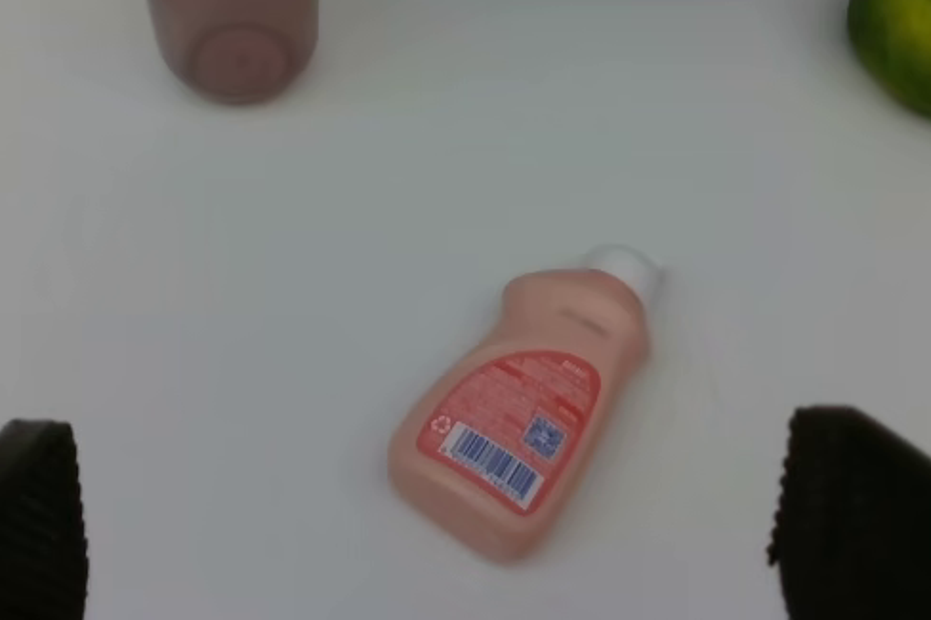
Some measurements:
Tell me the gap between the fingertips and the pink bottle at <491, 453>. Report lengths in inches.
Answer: Around 9.4 inches to the pink bottle at <491, 453>.
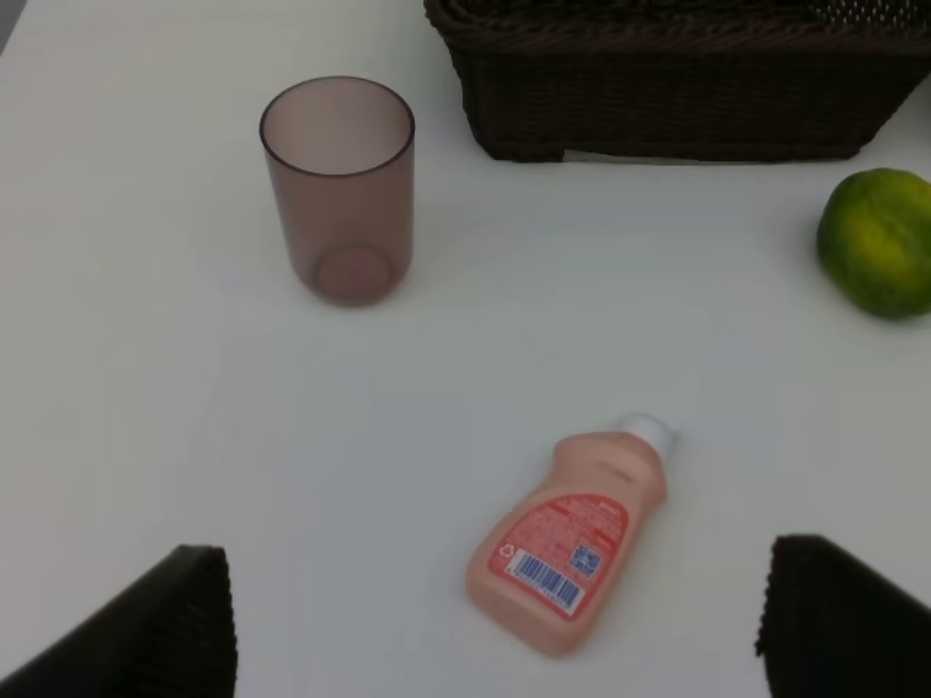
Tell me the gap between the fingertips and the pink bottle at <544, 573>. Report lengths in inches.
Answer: Around 9.4 inches to the pink bottle at <544, 573>.
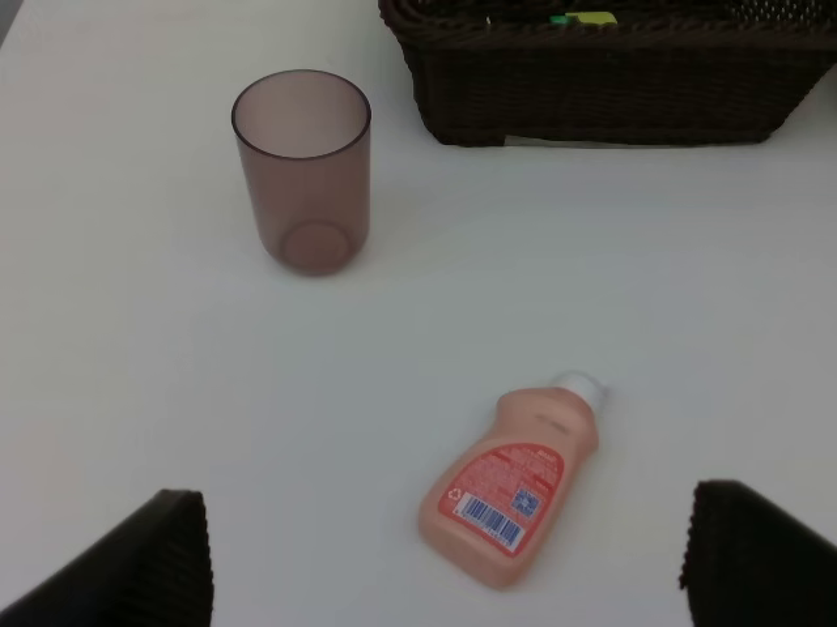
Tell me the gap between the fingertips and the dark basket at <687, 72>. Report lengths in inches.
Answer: Around 16.6 inches to the dark basket at <687, 72>.
